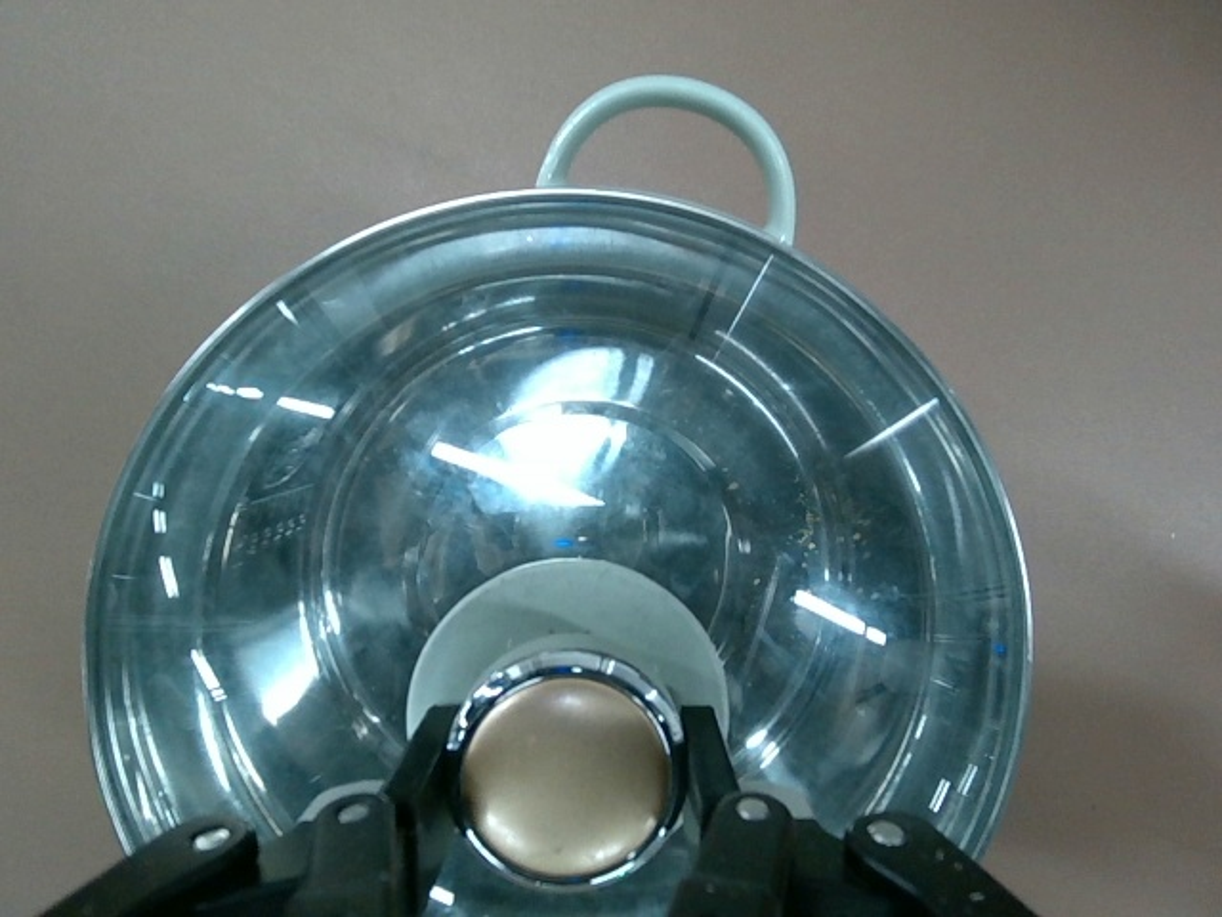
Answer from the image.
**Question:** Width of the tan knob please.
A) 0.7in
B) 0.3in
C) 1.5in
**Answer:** C

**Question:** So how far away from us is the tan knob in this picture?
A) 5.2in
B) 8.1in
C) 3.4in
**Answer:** A

